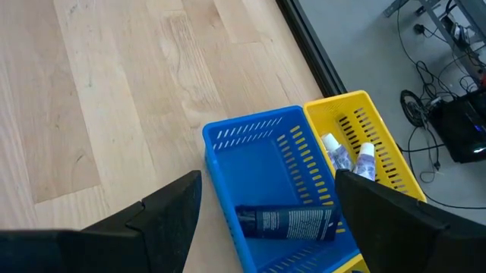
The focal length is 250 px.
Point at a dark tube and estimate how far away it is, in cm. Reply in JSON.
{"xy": [288, 222], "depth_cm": 22.2}
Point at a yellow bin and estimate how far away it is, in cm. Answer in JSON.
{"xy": [380, 144], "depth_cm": 30.1}
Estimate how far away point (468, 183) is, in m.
1.800
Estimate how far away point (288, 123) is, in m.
0.266
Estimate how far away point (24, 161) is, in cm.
19.8
